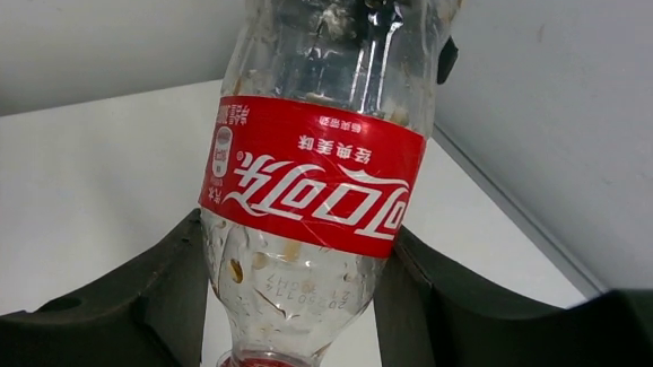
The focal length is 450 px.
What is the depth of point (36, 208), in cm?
52.8
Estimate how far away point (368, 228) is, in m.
0.105
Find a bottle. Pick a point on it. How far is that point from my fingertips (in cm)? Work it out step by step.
Where the fingertips would meet: at (291, 222), depth: about 14.9 cm
Bottle: at (325, 118), depth: about 10.0 cm
Forward = object depth - fingertip depth = 10.0 - 14.9 = -4.9 cm
Right of the fingertips: about 0.9 cm
Down from the fingertips: about -3.1 cm
Total distance = sqrt(forward^2 + right^2 + down^2) = sqrt((-4.9)^2 + 0.9^2 + (-3.1)^2) = 5.9 cm
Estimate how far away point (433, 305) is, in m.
0.079
